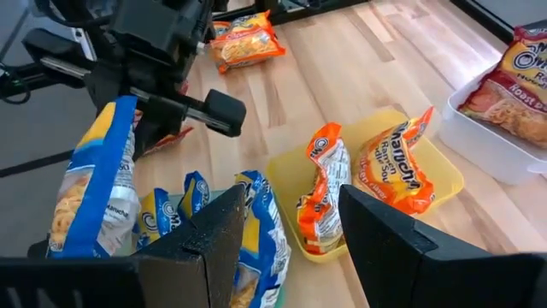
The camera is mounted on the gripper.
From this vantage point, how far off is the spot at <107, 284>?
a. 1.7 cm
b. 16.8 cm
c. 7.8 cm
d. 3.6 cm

d

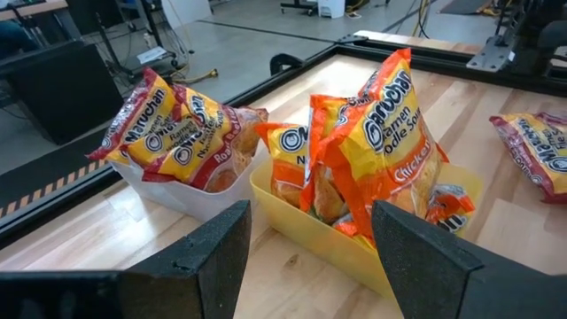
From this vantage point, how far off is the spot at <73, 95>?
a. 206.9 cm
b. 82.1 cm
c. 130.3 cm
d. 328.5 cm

a

